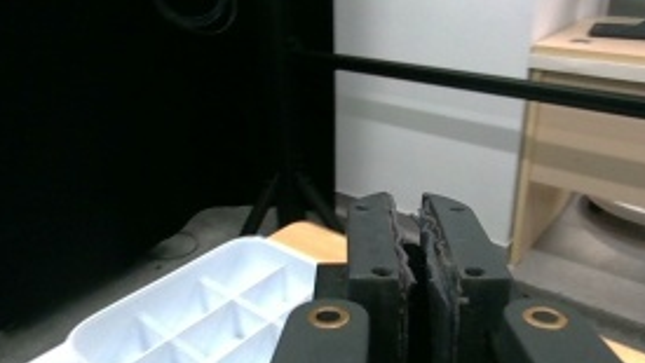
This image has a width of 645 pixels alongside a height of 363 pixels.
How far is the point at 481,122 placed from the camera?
5.042ft

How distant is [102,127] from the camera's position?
1.404m

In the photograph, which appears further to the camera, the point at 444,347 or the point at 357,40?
the point at 357,40

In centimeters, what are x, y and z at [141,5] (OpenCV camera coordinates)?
(-48.1, -47.0, 142.3)

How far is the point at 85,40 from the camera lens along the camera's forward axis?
4.349ft

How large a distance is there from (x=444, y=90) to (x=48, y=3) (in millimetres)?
1080

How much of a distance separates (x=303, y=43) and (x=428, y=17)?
0.387 m

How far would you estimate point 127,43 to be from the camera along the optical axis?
4.625 ft

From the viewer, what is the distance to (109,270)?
1.523 meters

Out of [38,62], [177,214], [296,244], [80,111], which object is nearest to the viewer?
[296,244]

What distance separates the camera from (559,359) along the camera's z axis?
58 mm

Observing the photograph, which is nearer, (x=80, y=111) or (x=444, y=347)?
(x=444, y=347)

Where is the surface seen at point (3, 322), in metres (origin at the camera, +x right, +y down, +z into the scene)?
(-0.809, 0.360, 1.332)

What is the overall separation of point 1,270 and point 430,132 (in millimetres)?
1263

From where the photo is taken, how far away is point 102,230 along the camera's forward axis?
1470mm

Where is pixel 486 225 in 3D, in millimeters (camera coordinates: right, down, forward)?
(548, 149, 1654)

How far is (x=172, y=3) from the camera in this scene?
1475 millimetres

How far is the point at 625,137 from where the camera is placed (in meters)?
1.303

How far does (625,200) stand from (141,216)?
1.394m

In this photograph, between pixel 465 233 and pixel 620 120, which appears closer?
pixel 465 233

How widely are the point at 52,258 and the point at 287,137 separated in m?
0.746

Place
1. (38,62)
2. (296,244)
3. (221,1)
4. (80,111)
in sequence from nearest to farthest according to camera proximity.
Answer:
1. (296,244)
2. (38,62)
3. (80,111)
4. (221,1)

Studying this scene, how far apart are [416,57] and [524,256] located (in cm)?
74.9
